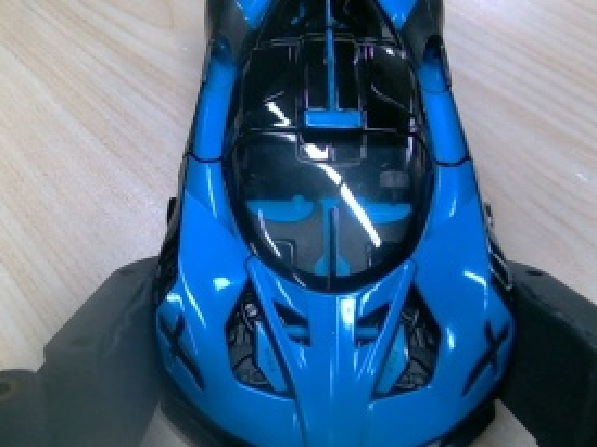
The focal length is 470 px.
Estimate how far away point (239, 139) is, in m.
0.089
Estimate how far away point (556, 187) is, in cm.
12.8
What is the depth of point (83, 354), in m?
0.061
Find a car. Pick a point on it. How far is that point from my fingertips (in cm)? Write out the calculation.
Where the fingertips would meet: at (318, 287), depth ~ 11.2 cm
Car: at (335, 328), depth ~ 8.3 cm
Forward = object depth - fingertip depth = 8.3 - 11.2 = -2.9 cm
Right of the fingertips ~ 0.1 cm
Down from the fingertips ~ 0.6 cm
Total distance = sqrt(forward**2 + right**2 + down**2) = sqrt((-2.9)**2 + 0.1**2 + 0.6**2) = 3.0 cm
